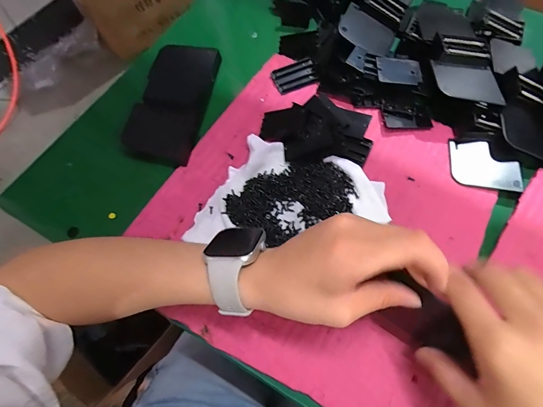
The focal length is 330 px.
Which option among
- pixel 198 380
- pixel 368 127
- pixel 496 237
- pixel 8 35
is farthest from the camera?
pixel 8 35

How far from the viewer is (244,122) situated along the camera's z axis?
38.3 cm

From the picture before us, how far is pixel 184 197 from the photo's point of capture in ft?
1.139

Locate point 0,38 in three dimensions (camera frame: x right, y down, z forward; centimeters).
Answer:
(-81.7, -50.0, 106.1)

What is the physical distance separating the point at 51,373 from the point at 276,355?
18.2 centimetres

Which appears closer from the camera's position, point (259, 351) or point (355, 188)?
point (259, 351)

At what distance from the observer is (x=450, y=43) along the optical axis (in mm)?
364

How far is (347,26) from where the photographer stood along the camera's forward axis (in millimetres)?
404

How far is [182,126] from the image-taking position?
1.269 feet

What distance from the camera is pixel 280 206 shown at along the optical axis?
0.341 meters

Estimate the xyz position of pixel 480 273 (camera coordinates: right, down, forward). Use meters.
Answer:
(0.139, 0.046, 0.209)

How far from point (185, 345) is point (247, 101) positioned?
38.8 cm

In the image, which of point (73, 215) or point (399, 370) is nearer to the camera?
point (399, 370)

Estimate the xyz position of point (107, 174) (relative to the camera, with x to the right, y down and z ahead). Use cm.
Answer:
(-19.3, -3.5, 40.6)

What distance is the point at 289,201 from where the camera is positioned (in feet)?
1.122

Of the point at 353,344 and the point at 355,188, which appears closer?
the point at 353,344

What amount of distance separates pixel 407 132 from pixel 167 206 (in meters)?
0.277

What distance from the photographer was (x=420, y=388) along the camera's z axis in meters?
0.271

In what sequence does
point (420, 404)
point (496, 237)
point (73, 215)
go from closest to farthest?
point (420, 404)
point (496, 237)
point (73, 215)

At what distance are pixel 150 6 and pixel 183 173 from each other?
1.254 metres

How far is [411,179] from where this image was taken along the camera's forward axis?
0.347 m

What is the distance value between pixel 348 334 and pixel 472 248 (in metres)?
0.152

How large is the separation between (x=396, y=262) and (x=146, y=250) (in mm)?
197
